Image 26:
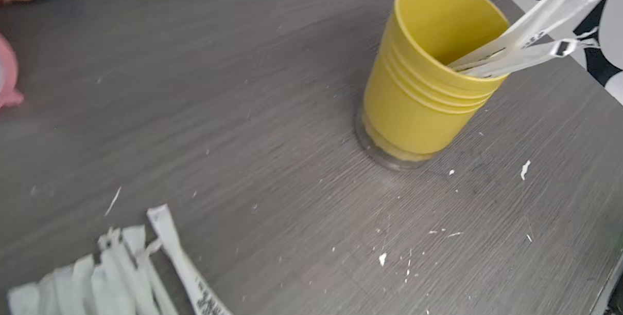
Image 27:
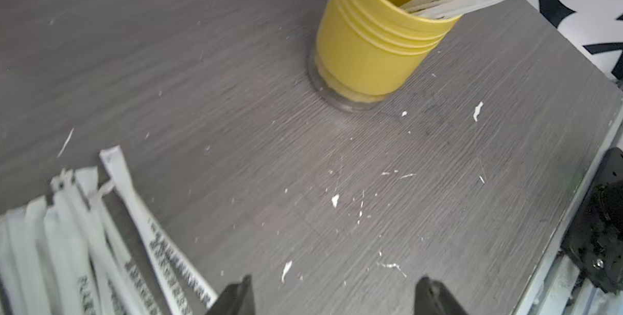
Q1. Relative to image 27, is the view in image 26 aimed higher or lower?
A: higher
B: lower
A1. A

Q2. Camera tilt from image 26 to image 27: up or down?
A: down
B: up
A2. A

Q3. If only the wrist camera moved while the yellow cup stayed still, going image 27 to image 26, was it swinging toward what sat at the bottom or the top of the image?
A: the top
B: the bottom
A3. A

